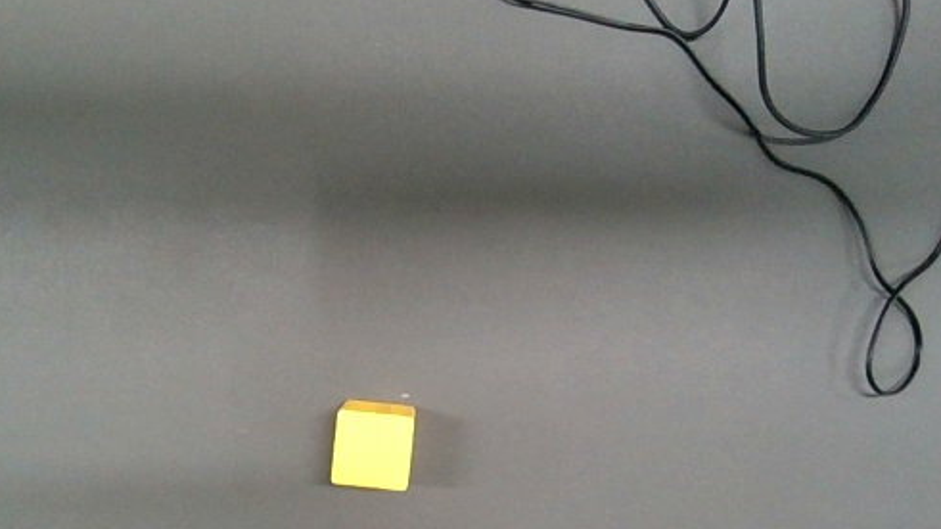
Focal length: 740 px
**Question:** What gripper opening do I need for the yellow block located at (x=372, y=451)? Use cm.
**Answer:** 5.0cm

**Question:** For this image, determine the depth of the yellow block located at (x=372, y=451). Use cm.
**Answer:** 48.6cm

